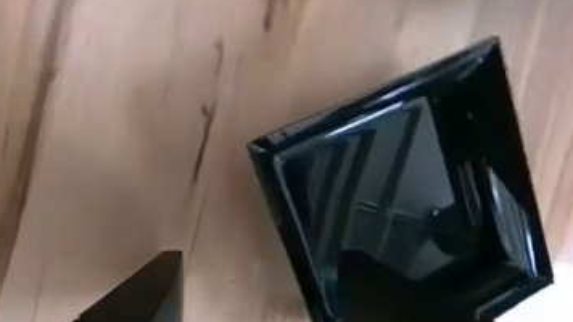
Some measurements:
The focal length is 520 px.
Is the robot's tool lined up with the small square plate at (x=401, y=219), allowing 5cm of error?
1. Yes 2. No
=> 1
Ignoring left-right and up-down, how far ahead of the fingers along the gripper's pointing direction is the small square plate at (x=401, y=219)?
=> 1.4cm
